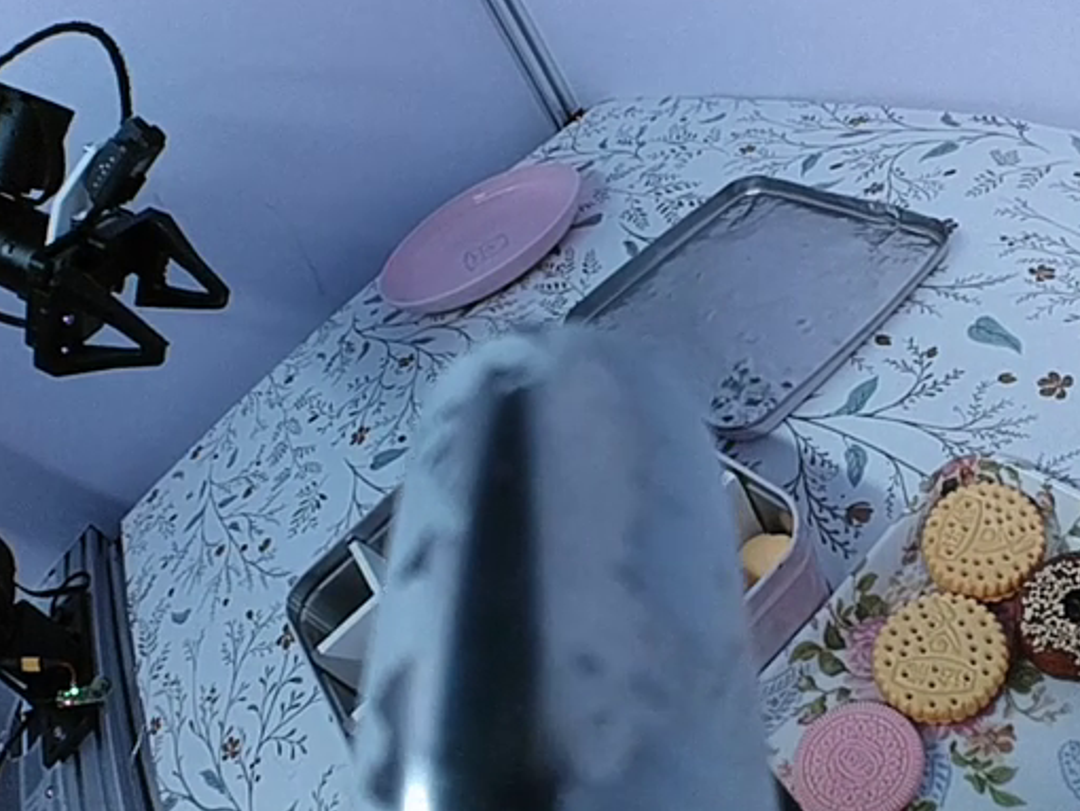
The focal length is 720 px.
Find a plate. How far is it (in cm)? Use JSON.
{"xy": [509, 223], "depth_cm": 62.8}
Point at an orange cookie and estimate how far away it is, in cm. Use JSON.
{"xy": [983, 543], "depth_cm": 23.2}
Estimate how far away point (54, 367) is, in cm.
33.9
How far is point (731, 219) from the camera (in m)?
0.48
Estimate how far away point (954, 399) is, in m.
0.30
